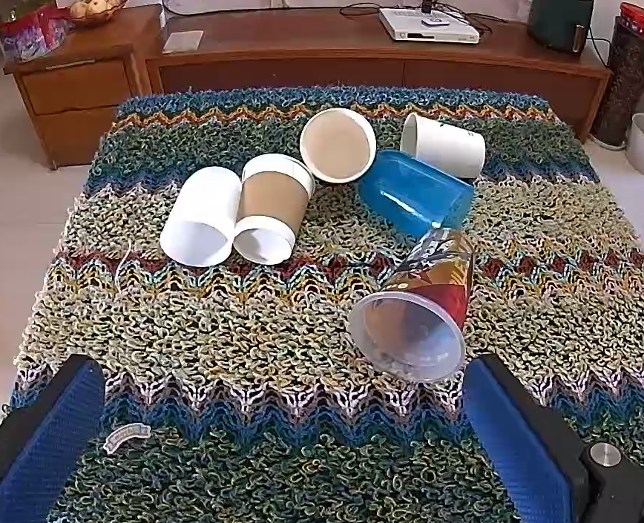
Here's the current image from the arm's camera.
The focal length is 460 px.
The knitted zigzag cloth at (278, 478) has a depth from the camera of 29.7 centimetres.
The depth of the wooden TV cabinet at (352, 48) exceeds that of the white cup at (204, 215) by 95.5 centimetres.
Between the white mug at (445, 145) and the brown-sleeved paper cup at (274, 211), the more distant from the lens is the white mug.
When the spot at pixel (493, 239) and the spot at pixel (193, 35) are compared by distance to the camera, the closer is the spot at pixel (493, 239).
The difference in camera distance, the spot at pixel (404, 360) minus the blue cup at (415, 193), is -5.5 centimetres.
